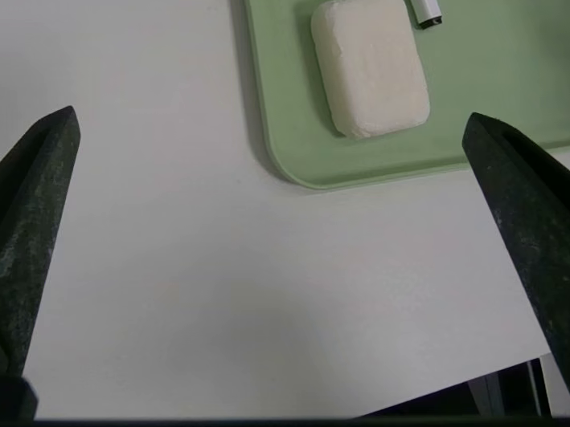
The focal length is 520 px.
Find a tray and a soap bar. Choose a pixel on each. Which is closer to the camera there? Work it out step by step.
Tray: at (554, 54), depth ≈ 39.2 cm
Soap bar: at (371, 69), depth ≈ 31.0 cm
Compare the depths: 31.0 < 39.2
Answer: soap bar
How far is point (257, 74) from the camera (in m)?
0.31
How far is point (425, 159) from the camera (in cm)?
34.7
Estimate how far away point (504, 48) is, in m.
0.38
